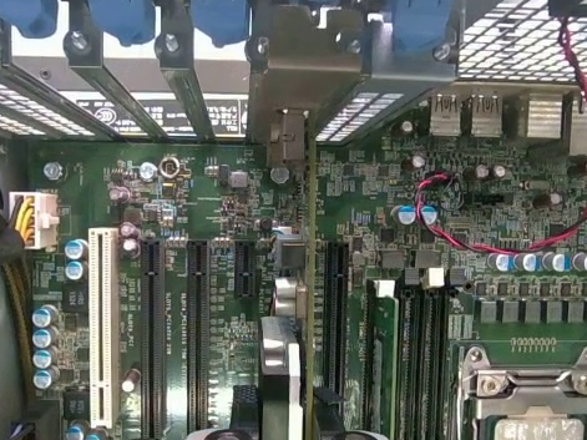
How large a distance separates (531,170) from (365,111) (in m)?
0.120

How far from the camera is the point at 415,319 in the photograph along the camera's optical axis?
227mm

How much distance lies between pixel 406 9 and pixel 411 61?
15mm

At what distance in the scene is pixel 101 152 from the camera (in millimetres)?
213

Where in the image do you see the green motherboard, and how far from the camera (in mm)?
(460,266), 231 mm

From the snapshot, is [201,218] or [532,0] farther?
[201,218]

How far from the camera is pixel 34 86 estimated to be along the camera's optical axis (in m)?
0.126

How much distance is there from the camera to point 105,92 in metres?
0.134

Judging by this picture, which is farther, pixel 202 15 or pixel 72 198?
pixel 72 198

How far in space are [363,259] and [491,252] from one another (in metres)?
0.060

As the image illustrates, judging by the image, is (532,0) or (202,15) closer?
(202,15)

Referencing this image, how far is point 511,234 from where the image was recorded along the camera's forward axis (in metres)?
0.233

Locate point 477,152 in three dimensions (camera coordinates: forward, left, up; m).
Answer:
(0.228, -0.083, 0.030)

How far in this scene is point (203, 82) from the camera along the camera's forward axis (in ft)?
0.423

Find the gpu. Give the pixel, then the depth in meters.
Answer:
[284, 404], 0.126 meters

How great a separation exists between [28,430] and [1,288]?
6.0 cm

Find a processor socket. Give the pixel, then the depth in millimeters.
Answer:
(535, 429), 228 millimeters

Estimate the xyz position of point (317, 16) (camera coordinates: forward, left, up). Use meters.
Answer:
(0.112, -0.005, 0.045)

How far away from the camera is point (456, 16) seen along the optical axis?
116 mm

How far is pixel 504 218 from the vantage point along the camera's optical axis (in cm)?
23.2
